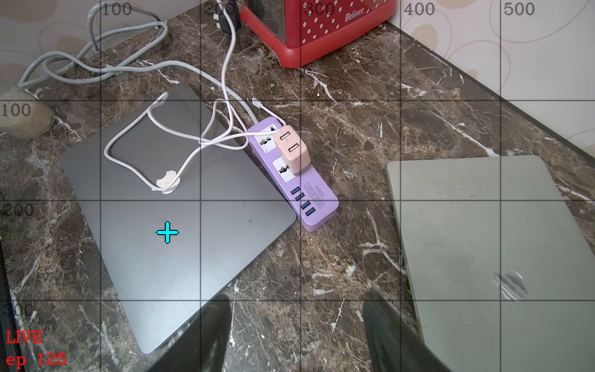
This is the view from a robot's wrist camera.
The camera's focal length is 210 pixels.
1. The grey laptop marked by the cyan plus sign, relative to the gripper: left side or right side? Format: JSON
{"result": "left"}
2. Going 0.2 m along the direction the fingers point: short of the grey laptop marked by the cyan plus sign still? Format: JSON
{"result": false}
